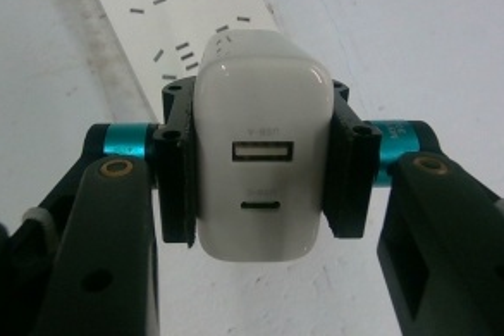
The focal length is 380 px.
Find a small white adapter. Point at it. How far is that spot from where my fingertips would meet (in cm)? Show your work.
Where the fingertips would meet: at (251, 150), depth: about 11.2 cm
Small white adapter: at (264, 87), depth: about 8.7 cm
Ahead = object depth - fingertip depth = 8.7 - 11.2 = -2.5 cm
Right of the fingertips: about 0.1 cm
Down from the fingertips: about -1.6 cm
Total distance = sqrt(ahead^2 + right^2 + down^2) = sqrt((-2.5)^2 + 0.1^2 + (-1.6)^2) = 3.0 cm
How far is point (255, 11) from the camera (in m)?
0.220
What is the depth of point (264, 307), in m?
0.227
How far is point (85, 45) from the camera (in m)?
0.232
